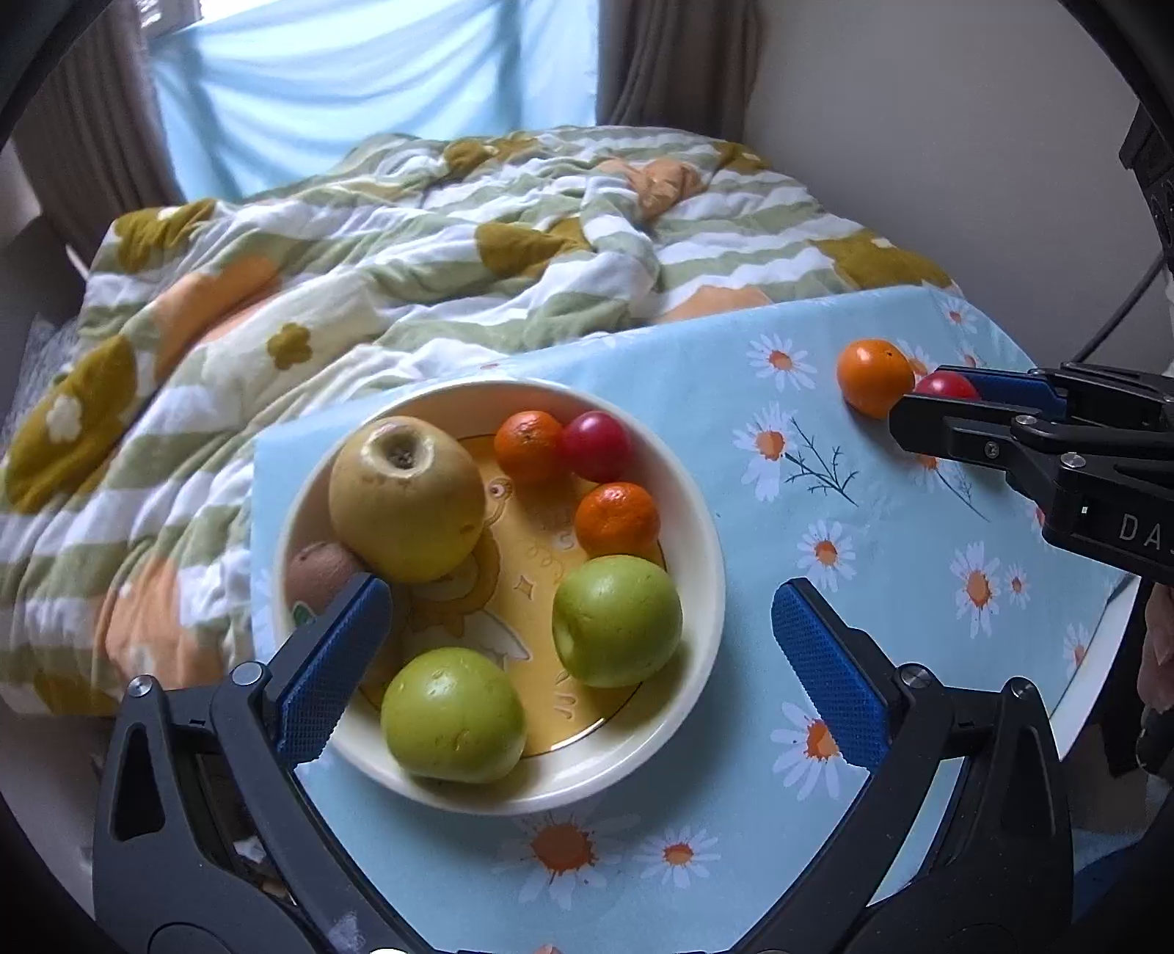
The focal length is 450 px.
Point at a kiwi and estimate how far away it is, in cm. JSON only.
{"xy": [323, 572], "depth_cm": 14.9}
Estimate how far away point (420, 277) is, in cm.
57.4
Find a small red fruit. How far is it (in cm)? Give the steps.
Location: (598, 444)
Opposite edges: (564, 457), (631, 437)
Apparent size = √((631 − 564)² + (457 − 437)²) = 70 px
Real size ≈ 3.2 cm
Distance from the camera = focal length × real size ÷ apparent size = 450 × 3.2 ÷ 70 = 20.6 cm
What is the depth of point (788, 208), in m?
0.746
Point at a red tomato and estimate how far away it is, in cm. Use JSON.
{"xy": [946, 383], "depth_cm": 11.3}
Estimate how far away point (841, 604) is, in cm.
20.2
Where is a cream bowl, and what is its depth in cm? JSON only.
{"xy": [704, 528], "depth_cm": 18.7}
